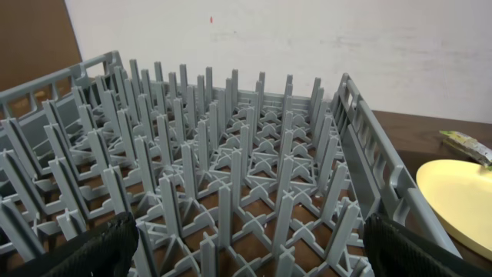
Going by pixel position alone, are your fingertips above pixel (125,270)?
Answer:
yes
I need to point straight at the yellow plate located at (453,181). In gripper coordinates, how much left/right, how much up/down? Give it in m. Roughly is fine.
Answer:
0.31 right and 0.15 down
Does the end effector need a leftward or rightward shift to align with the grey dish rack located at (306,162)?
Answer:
right
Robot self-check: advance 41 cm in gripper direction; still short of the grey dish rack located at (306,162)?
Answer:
no
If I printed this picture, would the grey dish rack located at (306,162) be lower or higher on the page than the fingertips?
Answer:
higher
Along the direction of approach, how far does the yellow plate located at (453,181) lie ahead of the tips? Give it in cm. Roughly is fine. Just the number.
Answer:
23
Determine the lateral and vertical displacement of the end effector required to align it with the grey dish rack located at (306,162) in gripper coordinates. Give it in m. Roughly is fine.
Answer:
0.09 right and 0.13 down
